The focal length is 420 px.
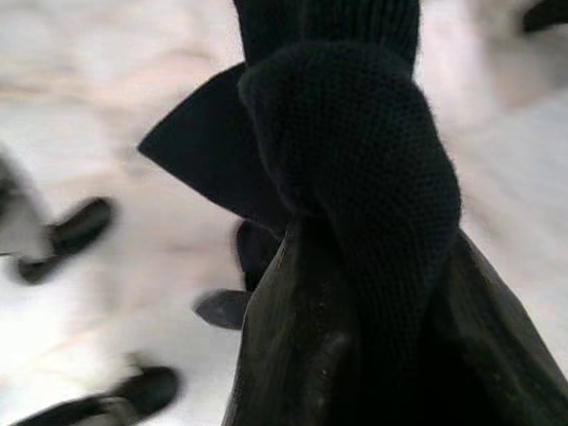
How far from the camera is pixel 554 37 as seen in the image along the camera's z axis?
2.905ft

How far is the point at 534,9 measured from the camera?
89.2 centimetres

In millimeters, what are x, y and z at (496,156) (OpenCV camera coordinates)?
(428, -113, 822)

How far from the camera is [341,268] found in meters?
0.061

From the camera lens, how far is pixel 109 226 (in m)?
0.723

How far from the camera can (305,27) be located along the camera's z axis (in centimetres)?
6.5

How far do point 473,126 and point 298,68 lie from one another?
0.870 metres

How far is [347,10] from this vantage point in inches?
2.42

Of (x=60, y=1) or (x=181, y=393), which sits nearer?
(x=181, y=393)

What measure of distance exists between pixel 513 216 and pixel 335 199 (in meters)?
0.872

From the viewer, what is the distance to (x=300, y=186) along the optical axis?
65mm

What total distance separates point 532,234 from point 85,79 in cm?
92.4

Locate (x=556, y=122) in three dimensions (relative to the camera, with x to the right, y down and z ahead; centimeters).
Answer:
(56.9, -18.8, 84.7)

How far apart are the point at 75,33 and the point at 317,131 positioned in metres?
0.932

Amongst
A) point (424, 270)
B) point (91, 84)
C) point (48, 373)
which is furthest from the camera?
point (91, 84)

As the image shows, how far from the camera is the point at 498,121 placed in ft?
2.736

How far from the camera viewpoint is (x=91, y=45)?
0.816 metres

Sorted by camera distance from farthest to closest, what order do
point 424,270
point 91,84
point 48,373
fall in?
1. point 91,84
2. point 48,373
3. point 424,270

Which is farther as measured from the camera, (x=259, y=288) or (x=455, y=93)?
(x=455, y=93)

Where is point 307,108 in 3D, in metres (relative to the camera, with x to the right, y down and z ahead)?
(0.003, -0.015, 0.061)

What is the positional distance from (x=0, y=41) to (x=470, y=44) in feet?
3.131

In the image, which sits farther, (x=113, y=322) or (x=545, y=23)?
(x=545, y=23)

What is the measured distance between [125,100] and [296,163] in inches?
32.38
